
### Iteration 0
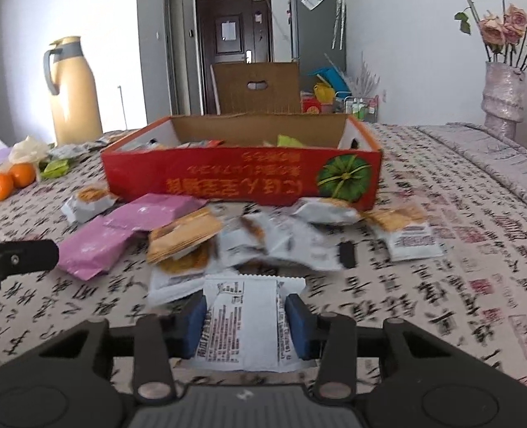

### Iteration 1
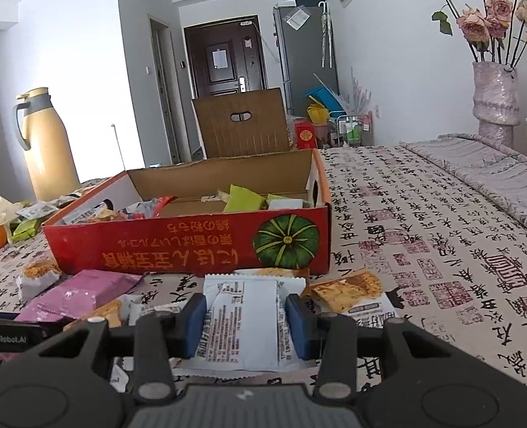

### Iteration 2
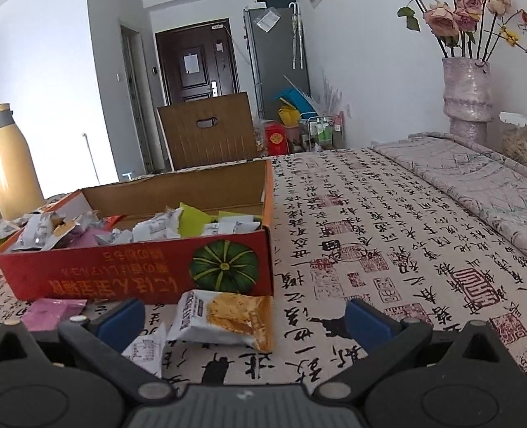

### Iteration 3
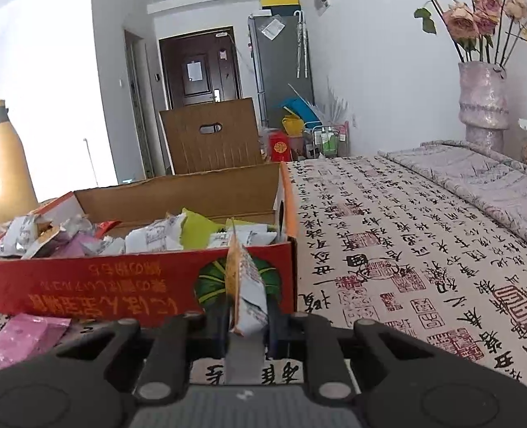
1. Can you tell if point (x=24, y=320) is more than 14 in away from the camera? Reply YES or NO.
NO
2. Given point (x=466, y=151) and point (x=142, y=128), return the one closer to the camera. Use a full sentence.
Between point (x=466, y=151) and point (x=142, y=128), the one closer to the camera is point (x=466, y=151).
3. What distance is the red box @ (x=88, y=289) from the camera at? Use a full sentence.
The camera is separated from the red box @ (x=88, y=289) by 8.0 in.
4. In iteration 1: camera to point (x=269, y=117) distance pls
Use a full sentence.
Point (x=269, y=117) lies at roughly 51.0 in from the camera.
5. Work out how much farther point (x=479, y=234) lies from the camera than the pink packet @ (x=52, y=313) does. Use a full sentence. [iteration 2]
The difference in camera distance, point (x=479, y=234) minus the pink packet @ (x=52, y=313), is 3.1 in.
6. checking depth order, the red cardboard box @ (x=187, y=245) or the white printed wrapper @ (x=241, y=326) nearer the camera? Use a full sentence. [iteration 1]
In the depth comparison of the red cardboard box @ (x=187, y=245) and the white printed wrapper @ (x=241, y=326), the closer one is the white printed wrapper.
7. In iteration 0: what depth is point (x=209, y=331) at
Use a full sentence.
From the lens, point (x=209, y=331) is about 4.5 in away.
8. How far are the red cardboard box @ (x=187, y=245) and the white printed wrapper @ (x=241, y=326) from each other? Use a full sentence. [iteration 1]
The direct distance between the red cardboard box @ (x=187, y=245) and the white printed wrapper @ (x=241, y=326) works out to 6.9 in.
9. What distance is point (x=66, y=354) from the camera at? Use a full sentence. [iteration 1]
The camera sees point (x=66, y=354) at a depth of 2.6 in.
